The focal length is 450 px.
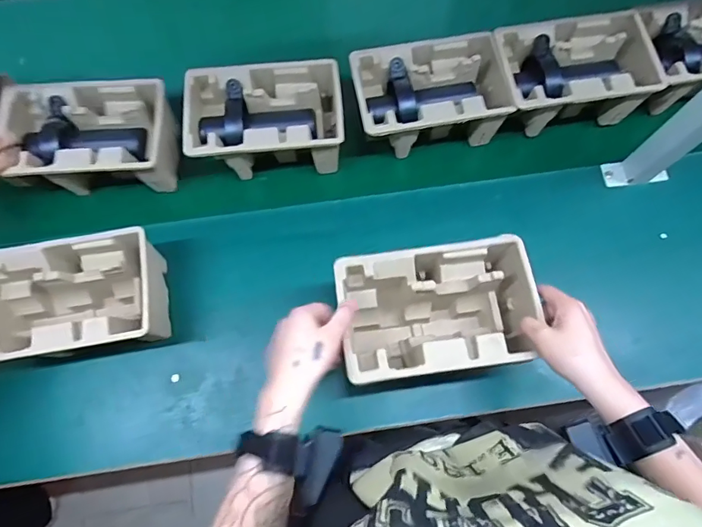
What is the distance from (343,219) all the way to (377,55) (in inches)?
9.90

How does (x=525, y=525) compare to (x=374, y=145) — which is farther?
(x=374, y=145)

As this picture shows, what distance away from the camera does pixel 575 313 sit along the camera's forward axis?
0.462 meters

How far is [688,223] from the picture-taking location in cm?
124.5

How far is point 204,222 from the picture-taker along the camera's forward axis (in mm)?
657

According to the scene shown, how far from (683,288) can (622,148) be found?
0.881 m

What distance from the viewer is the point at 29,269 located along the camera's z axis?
0.596 meters

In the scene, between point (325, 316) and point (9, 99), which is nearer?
point (325, 316)

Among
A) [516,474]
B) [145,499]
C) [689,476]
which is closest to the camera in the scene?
[516,474]

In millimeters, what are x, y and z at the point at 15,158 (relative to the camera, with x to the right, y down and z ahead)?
(-477, -149, 645)

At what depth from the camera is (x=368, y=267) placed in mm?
524

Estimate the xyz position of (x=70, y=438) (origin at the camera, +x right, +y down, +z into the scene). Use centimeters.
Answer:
(-40.2, 25.0, 64.9)

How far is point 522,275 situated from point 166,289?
1.600 feet

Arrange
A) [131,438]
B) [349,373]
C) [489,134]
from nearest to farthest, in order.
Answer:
1. [349,373]
2. [131,438]
3. [489,134]

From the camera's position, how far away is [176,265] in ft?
2.134

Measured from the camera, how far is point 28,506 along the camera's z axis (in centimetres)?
114.7

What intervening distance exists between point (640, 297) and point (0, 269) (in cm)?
172.5

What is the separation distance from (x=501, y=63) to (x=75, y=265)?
66.6cm

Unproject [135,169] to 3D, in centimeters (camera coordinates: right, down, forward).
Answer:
(-30.8, -13.5, 64.9)

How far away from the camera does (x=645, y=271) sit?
145.1 centimetres

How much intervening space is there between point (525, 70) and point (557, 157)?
0.200 metres

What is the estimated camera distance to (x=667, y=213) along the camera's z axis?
1.255m

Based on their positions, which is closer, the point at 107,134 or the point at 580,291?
the point at 107,134
